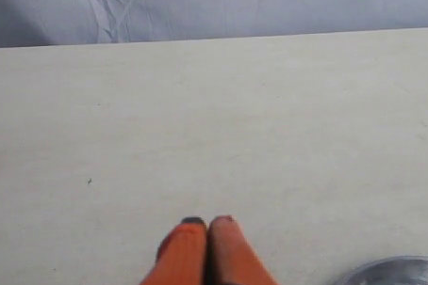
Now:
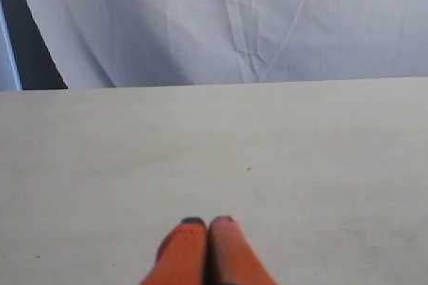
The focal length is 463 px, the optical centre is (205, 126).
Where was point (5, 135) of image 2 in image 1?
out of view
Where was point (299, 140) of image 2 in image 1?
[148, 134]
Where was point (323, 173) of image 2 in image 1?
[169, 181]
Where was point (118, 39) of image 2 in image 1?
out of view
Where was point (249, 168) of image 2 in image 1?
[90, 180]
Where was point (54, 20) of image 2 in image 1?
out of view
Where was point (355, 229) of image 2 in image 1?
hidden
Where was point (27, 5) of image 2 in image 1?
out of view
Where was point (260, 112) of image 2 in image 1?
[109, 90]
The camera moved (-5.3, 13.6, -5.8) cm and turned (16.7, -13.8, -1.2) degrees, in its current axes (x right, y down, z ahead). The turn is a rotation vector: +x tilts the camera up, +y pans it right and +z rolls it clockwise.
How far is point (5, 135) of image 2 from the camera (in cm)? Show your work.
In image 1: out of view, so can't triangulate
Depth ≈ 55.4 cm
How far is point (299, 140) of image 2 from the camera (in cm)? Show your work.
In image 1: (148, 134)
Lens distortion: small
With the camera's turn undone = (148, 134) rotated by (-16.7, 13.8, 1.2) degrees = (259, 274)
Shift in y = 274 - 140 = 134 px
Pixels from centre = 274 - 126 = 148 px
Depth = (focal length × move down - pixels from centre × move ahead) / shift = (463 × 13.6 - 148 × (-5.8)) / 134 = (6296.8 - (-858.4)) / 134 = 7155.2 / 134 = 53.4 cm
